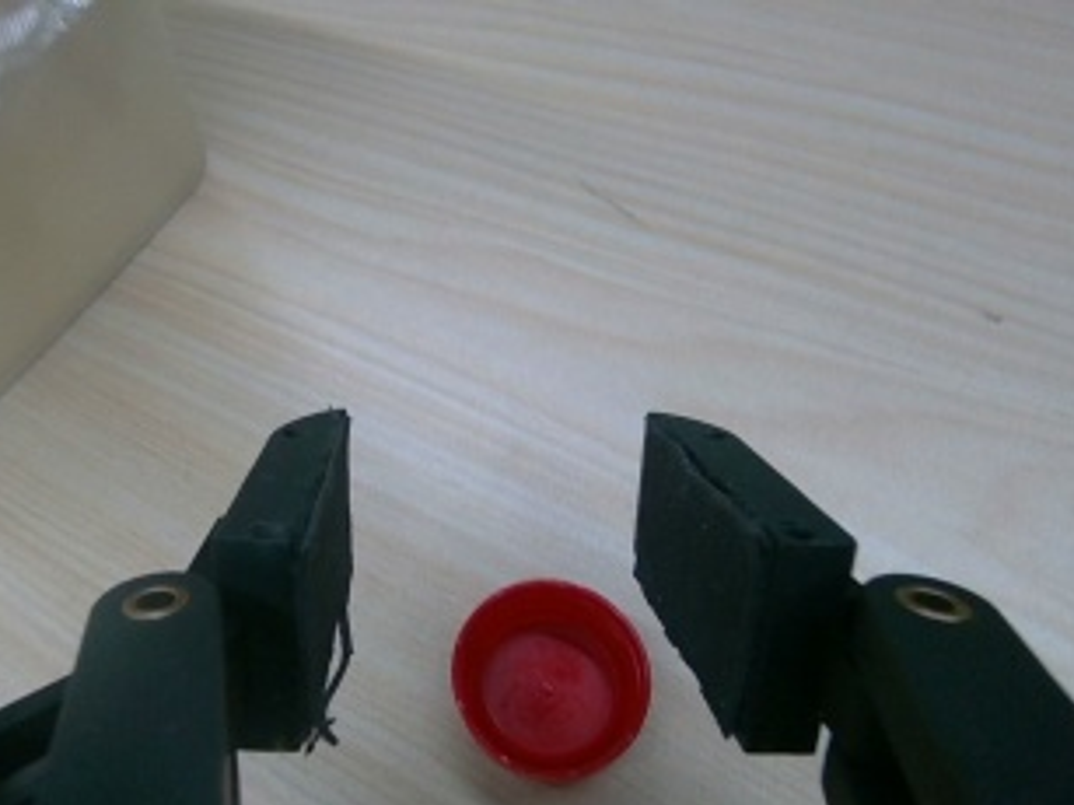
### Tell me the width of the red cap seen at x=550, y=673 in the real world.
3.3 centimeters.

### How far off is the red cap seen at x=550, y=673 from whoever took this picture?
13.6 centimeters.

